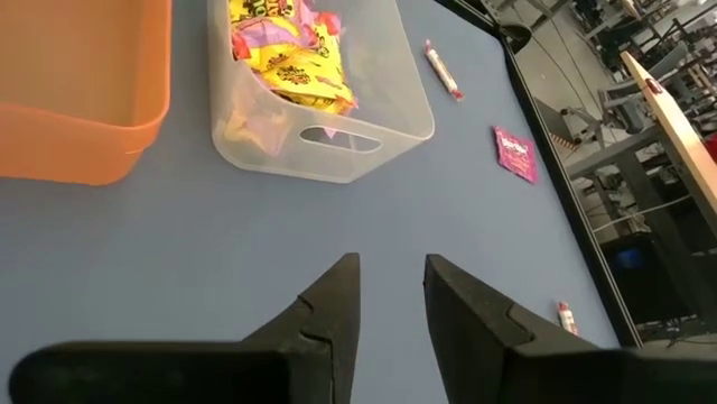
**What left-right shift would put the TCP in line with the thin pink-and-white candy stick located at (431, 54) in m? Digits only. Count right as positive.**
0.083

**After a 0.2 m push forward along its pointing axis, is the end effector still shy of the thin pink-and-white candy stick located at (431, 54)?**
yes

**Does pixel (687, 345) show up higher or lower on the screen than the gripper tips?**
lower

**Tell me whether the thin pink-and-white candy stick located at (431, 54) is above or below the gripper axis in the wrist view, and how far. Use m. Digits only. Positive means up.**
0.072

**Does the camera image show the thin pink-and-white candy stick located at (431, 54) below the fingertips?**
no

